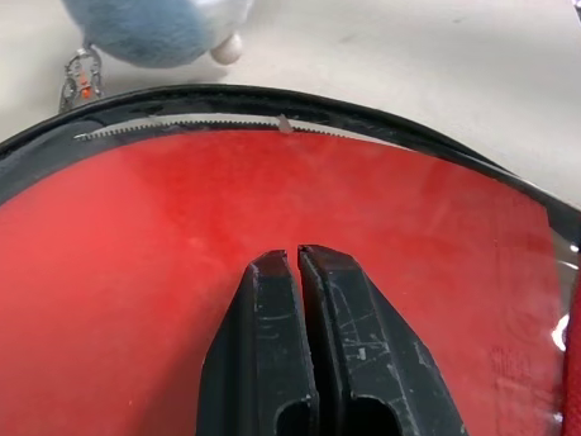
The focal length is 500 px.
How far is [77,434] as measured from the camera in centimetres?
8.6

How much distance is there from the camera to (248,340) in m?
0.068

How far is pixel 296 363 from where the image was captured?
0.065 m

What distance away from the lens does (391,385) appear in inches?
2.50

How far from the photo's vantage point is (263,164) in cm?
14.0

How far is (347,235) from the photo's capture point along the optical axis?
12.2cm

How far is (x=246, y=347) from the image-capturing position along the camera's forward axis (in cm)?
6.7

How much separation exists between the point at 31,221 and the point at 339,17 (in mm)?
202

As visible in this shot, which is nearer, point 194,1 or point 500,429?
point 500,429

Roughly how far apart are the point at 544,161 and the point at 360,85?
0.076m

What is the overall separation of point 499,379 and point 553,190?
0.305 ft

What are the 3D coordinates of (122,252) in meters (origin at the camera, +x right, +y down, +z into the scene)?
(-0.039, 0.008, 0.114)

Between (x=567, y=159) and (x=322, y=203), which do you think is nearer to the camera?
(x=322, y=203)

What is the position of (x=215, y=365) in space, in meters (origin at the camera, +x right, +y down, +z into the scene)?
(-0.010, 0.021, 0.069)

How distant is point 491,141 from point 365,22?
109mm

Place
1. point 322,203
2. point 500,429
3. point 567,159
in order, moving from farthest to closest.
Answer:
point 567,159, point 322,203, point 500,429

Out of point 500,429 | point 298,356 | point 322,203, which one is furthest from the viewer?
point 322,203

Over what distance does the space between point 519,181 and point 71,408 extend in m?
0.124

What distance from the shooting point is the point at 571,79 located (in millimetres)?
222

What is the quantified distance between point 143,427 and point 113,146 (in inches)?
3.30

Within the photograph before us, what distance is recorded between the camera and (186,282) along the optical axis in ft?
0.359

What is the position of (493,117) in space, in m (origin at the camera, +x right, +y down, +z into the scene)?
(0.077, -0.039, 0.198)

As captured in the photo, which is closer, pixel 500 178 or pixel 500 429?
pixel 500 429
